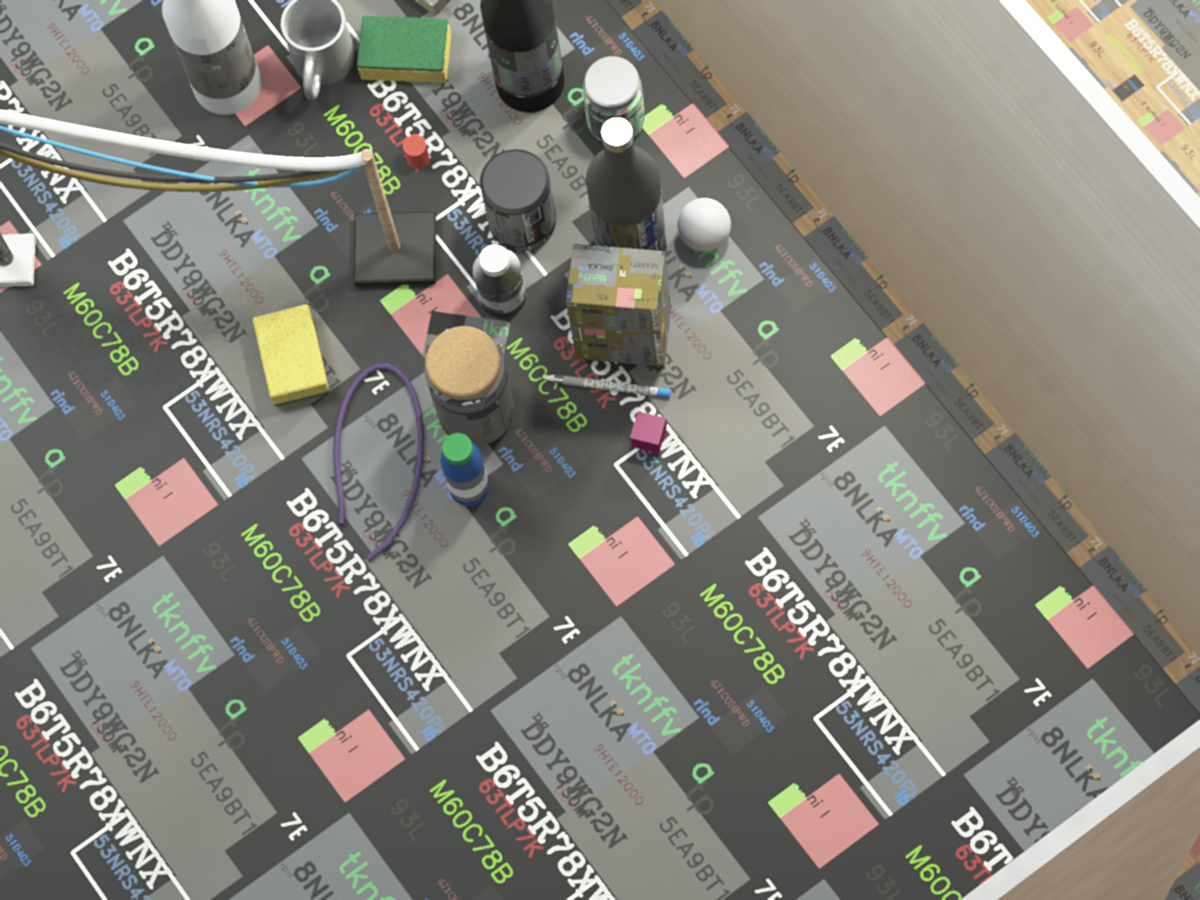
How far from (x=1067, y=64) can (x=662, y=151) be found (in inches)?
18.44

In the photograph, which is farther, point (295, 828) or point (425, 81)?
point (425, 81)

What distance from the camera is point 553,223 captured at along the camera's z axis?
3.554m

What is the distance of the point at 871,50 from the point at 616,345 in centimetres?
62.4

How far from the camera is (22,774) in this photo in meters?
3.409

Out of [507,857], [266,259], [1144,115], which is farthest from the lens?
[1144,115]

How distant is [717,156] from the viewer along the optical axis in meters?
3.591

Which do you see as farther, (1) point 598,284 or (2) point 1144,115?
(2) point 1144,115

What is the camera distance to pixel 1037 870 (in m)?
3.092

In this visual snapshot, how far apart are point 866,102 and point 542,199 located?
0.696 metres

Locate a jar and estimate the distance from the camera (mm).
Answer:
(613, 95), 3512 mm

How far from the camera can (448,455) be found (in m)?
3.361

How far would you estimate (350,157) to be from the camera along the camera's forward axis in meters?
3.345

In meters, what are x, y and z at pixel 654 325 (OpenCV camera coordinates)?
(0.056, -0.128, 3.402)

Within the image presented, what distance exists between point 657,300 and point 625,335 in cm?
8.9

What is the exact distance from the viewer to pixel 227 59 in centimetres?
352.5

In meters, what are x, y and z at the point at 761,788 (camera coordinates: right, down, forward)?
(0.164, 0.343, 3.360)

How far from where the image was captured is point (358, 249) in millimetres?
3563
